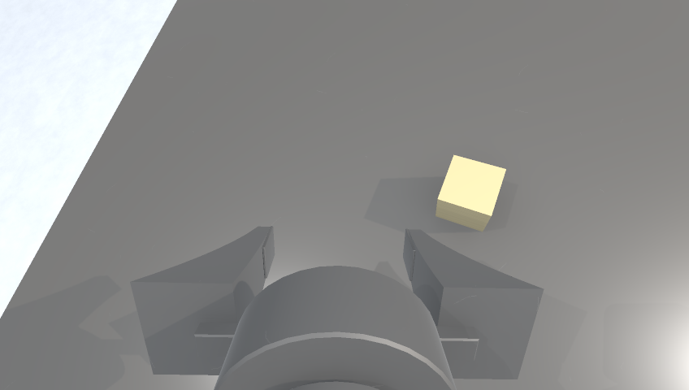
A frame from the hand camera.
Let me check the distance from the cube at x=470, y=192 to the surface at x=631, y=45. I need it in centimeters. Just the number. 19.9
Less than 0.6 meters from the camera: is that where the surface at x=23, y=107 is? No
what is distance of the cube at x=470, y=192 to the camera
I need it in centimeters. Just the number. 23.2
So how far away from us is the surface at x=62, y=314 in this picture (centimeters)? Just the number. 29.3
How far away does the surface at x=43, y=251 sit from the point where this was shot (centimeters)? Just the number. 32.1
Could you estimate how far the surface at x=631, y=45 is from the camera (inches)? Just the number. 11.3
